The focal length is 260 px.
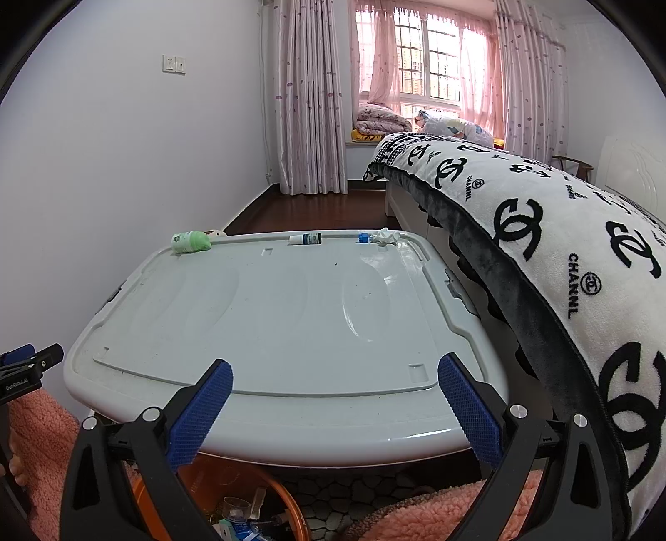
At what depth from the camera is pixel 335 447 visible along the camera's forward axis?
0.19m

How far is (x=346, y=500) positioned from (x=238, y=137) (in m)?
1.82

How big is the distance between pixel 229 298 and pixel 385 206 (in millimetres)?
1541

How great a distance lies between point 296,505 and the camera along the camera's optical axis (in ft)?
0.67

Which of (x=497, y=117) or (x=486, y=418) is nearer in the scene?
(x=486, y=418)

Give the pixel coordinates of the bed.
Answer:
[562,250]

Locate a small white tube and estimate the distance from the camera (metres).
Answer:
[306, 238], 0.498 metres

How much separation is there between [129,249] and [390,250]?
2.608ft

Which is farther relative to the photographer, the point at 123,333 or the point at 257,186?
the point at 257,186

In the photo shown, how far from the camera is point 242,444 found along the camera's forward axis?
0.634 feet

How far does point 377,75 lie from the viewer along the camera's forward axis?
1925mm

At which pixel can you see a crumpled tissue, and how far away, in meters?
[385,236], 0.486 meters

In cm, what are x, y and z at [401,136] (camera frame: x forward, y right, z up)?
(103.4, 31.0, 73.1)

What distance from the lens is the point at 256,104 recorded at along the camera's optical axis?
1.53 meters

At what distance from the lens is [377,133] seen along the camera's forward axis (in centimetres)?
187.4

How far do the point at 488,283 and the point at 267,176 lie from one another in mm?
2108

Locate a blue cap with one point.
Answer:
[363,237]

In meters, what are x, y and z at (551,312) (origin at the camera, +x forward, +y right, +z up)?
(0.182, 0.209, -0.022)

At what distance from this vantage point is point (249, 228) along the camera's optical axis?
159.6 cm

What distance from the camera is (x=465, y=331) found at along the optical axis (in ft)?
0.96

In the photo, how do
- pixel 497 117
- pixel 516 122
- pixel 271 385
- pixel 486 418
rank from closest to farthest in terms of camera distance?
pixel 486 418 → pixel 271 385 → pixel 516 122 → pixel 497 117
